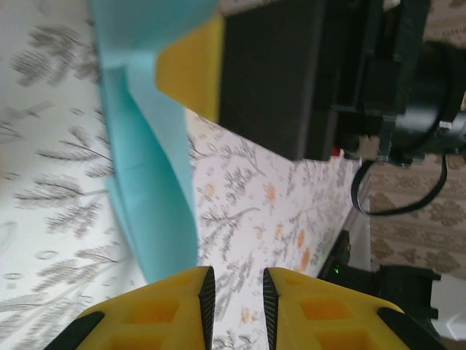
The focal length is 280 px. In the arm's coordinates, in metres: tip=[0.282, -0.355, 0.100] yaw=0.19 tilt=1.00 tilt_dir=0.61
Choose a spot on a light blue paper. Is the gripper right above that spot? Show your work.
Light blue paper: pixel (151, 187)
Going straight down, the gripper lands at: (103, 235)
Offset right in the picture ≈ 0.027 m
Offset up in the picture ≈ 0.021 m
Picture right, in the arm's axes = (cos(yaw), sin(yaw)) = (cos(0.19), sin(0.19)) = (0.982, 0.189)
Picture up, in the arm's axes = (-sin(yaw), cos(yaw)) = (-0.189, 0.982)
Move = offset right × picture right + offset up × picture up = 0.027 × (0.982, 0.189) + 0.021 × (-0.189, 0.982) = (0.023, 0.026) m
Goal = tip + move = (0.282, -0.355) + (0.023, 0.026) = (0.305, -0.329) m
Length of the move = √(0.023² + 0.026²) = 0.035 m
Lined up (within 0.02 m)? 0.035 ≥ 0.02, so no
